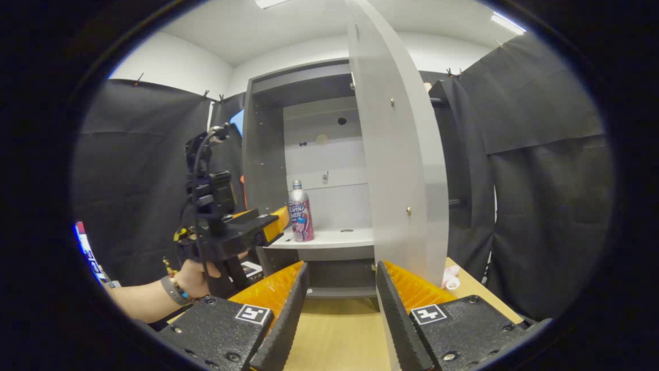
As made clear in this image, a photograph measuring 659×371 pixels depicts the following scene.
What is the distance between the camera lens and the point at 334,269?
662 millimetres

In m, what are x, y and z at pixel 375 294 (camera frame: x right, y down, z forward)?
(0.136, 0.385, 0.463)

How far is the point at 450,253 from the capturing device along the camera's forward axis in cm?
92.1

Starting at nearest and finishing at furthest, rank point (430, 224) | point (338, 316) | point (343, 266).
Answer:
point (430, 224), point (338, 316), point (343, 266)

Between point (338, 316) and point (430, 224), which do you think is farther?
point (338, 316)

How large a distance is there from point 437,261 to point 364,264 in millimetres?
681

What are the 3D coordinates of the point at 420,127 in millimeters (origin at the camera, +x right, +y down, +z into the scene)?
(51, -38, 90)

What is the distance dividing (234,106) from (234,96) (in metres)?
0.136

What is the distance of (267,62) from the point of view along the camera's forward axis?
136.7cm

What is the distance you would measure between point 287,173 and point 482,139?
120.7cm

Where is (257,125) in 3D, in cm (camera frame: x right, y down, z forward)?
(-26.6, -25.0, 60.1)

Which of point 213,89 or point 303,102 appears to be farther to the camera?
point 213,89

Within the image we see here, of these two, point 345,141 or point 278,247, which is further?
point 345,141

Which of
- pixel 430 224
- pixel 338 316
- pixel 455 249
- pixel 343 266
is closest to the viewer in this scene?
pixel 430 224

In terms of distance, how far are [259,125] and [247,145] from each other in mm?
125

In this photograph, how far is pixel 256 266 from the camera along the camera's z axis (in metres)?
0.750

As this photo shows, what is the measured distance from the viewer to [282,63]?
1349mm

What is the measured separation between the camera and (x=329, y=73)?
519mm

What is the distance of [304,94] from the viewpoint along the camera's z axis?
2.222ft

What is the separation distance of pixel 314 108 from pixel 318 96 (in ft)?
0.266

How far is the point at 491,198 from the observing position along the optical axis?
0.822 meters

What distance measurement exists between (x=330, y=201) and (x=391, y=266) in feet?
2.097

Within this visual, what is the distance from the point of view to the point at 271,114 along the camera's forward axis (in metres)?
0.702
